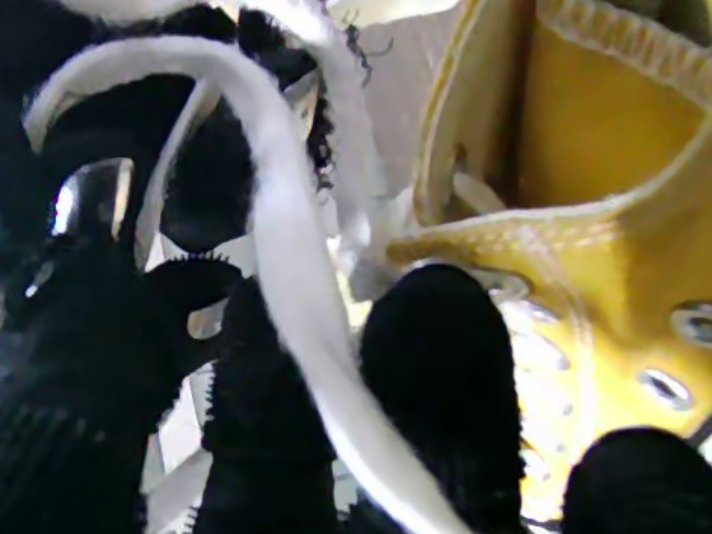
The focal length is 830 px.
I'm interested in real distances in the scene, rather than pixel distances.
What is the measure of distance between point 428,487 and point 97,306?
0.047 m

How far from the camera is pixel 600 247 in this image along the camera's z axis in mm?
105

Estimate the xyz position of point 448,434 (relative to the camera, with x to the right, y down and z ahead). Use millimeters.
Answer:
(11, 21, 105)

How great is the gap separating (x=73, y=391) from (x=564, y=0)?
80mm

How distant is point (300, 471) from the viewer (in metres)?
0.114

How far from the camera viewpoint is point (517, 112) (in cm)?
12.7

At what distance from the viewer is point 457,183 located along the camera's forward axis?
0.127 metres

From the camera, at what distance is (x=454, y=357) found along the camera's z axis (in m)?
0.108

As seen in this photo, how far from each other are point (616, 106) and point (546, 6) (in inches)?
0.64

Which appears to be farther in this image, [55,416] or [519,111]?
[519,111]

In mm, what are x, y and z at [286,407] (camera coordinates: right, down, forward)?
(-10, 20, 113)

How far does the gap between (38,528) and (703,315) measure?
0.083 meters

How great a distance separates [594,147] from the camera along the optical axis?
123 mm

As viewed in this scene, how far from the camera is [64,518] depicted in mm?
78

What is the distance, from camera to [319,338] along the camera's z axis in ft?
0.362
